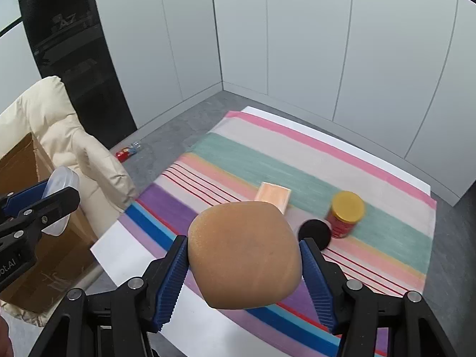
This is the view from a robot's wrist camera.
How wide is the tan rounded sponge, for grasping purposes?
About 0.057 m

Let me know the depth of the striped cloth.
About 0.483 m

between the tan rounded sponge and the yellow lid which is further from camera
The yellow lid

